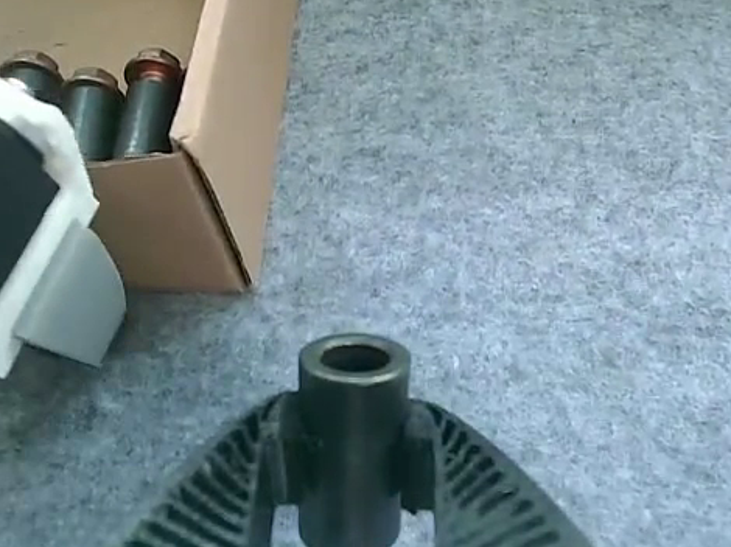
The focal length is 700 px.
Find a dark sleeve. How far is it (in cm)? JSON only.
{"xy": [353, 463], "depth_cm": 12.1}
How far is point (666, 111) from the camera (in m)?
0.241
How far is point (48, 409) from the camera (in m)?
0.195
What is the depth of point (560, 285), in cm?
20.7
